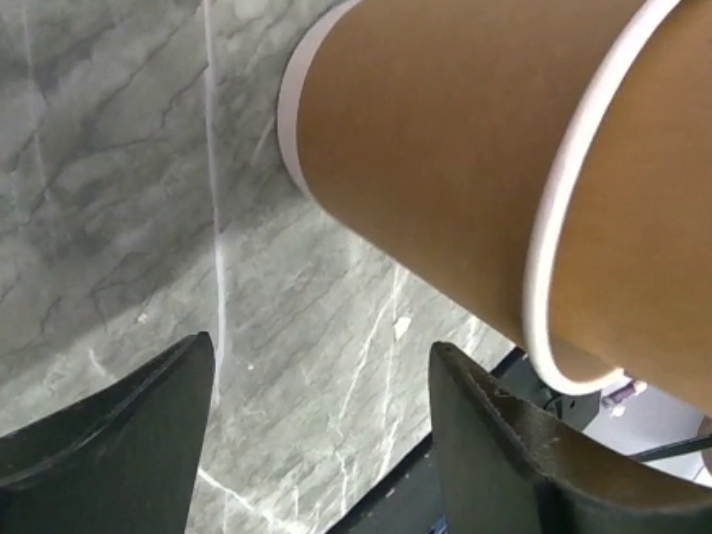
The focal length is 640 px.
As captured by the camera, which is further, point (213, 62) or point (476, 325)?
point (476, 325)

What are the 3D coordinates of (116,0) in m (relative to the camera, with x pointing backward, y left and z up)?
(-0.133, 0.050, 0.056)

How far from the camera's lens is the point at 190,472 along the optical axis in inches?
5.11

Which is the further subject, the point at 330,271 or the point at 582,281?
the point at 330,271

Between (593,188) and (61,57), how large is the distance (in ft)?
0.348

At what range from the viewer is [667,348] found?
0.102m

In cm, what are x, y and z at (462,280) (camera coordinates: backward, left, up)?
(-12.7, -2.1, -0.3)

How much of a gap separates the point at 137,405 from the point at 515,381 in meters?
0.264

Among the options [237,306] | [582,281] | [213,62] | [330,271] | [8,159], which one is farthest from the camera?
[330,271]

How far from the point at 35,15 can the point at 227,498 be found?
16.0 cm

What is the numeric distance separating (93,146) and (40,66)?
2.0cm

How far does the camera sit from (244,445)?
8.35 inches

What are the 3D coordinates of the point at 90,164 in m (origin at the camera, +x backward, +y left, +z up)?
(-0.142, 0.059, 0.023)

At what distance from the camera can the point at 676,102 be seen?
0.316 ft

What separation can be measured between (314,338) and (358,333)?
21 millimetres

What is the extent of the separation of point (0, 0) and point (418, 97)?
0.082 metres

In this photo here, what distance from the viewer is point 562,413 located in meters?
0.384

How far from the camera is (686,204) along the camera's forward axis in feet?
0.306

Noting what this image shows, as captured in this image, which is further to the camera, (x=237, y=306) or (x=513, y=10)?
(x=237, y=306)

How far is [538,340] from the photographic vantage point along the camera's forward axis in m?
0.114

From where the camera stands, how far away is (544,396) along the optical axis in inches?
14.16

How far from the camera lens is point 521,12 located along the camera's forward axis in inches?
4.73

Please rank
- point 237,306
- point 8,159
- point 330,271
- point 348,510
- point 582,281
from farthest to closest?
1. point 348,510
2. point 330,271
3. point 237,306
4. point 8,159
5. point 582,281
